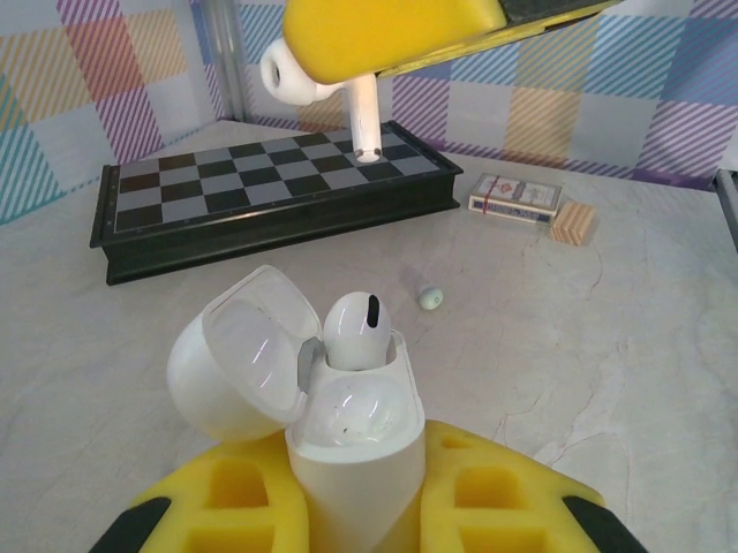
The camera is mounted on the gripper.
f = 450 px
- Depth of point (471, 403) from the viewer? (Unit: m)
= 0.288
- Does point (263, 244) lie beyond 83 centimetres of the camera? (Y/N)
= N
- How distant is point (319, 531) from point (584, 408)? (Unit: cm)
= 26.8
